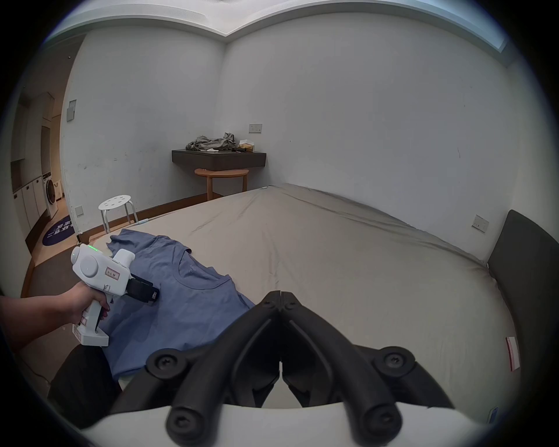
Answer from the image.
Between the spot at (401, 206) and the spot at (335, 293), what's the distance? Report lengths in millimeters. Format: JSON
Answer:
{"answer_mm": 997}
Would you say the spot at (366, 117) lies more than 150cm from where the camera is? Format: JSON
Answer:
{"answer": false}
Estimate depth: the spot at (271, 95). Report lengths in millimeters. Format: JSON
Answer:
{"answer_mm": 1291}
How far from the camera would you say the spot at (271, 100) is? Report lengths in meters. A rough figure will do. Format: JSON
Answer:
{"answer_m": 1.31}
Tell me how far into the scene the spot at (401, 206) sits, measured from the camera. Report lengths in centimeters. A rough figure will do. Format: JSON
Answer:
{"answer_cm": 100}
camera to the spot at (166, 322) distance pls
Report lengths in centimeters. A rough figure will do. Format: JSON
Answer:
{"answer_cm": 27}
